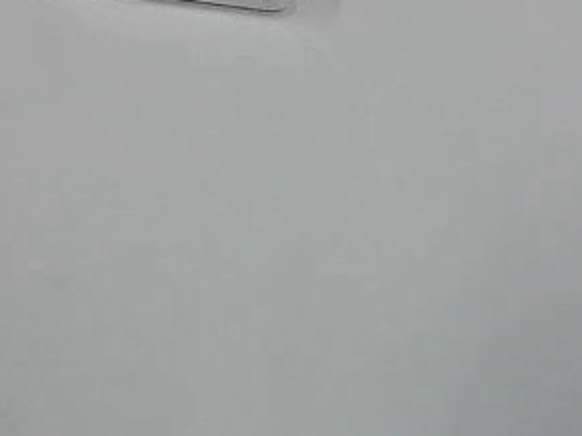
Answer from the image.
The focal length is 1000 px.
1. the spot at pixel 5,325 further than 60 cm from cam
no
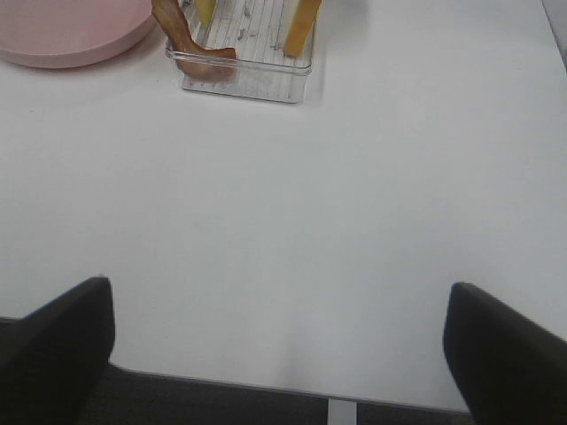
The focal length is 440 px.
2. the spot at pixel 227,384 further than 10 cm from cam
yes
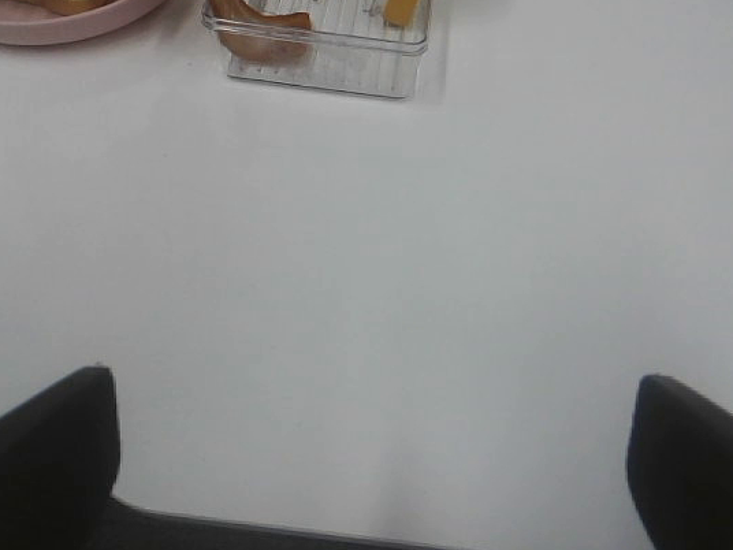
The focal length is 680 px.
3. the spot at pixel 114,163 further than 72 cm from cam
no
